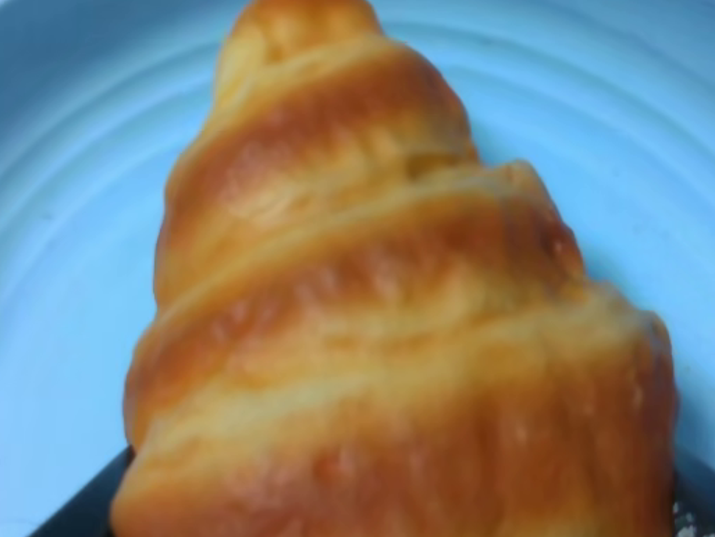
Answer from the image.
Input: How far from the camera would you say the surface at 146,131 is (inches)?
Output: About 6.4 inches from the camera.
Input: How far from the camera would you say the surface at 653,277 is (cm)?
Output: I'd say 15.1 centimetres.
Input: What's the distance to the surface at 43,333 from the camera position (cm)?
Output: I'd say 17.1 centimetres.
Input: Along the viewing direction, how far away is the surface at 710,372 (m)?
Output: Close to 0.149 metres.
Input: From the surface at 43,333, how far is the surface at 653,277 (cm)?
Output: I get 11.9 centimetres.
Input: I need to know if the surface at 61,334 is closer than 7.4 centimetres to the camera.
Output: no
